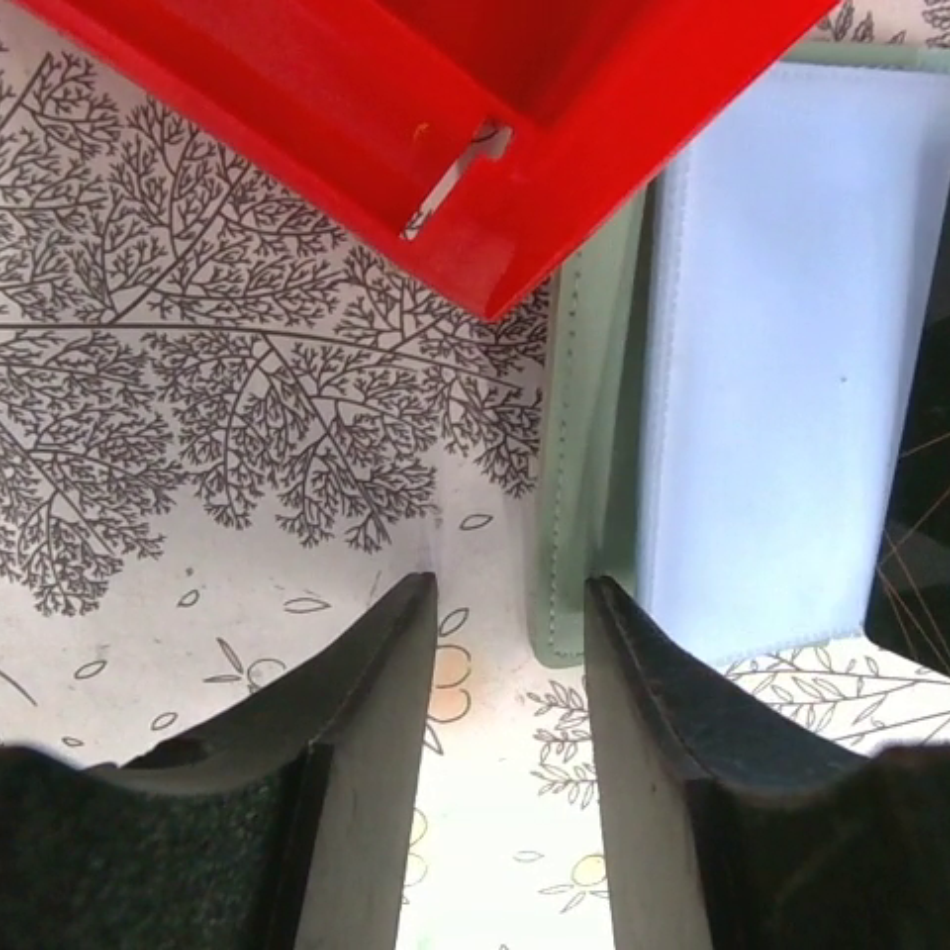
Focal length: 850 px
> Suppose the right side of the image were blacked out. Would the part of the card holder at (788, 305) be hidden?
yes
> For a person standing where the camera is and facing the same way, which hand, left or right, is nearer to the card holder at (788, 305)?
right
